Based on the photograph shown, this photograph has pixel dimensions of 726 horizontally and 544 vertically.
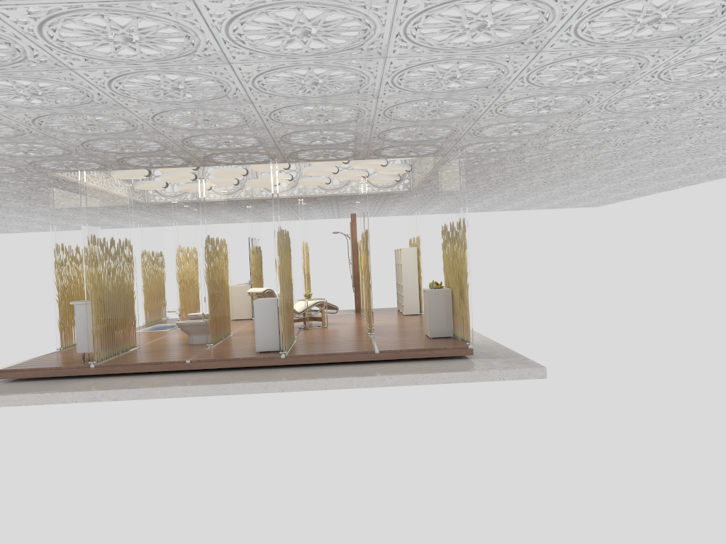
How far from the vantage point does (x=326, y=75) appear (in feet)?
17.7

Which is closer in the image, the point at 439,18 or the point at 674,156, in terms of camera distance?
the point at 439,18

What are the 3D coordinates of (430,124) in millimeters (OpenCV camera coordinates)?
(810, -1769, 7523)

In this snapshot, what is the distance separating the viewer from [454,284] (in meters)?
9.13

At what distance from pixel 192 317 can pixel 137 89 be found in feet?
19.3

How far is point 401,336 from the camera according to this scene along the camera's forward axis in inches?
389

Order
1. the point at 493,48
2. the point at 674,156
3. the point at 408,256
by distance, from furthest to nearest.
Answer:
the point at 408,256, the point at 674,156, the point at 493,48

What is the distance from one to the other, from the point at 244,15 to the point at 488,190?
11.8 metres

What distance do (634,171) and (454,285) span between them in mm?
5942

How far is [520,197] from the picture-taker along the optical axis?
679 inches

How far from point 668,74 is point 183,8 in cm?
441

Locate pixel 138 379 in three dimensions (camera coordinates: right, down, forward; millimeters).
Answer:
(-2844, 1361, 7969)

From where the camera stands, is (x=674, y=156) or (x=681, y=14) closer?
(x=681, y=14)

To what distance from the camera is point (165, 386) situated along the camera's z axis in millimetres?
7377

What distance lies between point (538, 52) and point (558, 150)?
5013 mm

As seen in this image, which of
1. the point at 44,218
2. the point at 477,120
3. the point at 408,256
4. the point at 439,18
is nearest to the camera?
the point at 439,18

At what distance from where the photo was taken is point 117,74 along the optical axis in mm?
5093

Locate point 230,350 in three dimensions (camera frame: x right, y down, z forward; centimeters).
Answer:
(-192, 114, 913)

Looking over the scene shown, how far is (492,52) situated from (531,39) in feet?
1.18

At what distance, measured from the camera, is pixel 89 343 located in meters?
8.28

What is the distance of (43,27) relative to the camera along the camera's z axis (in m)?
4.08

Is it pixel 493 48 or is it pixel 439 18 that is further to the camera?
pixel 493 48

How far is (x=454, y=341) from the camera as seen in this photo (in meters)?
8.91
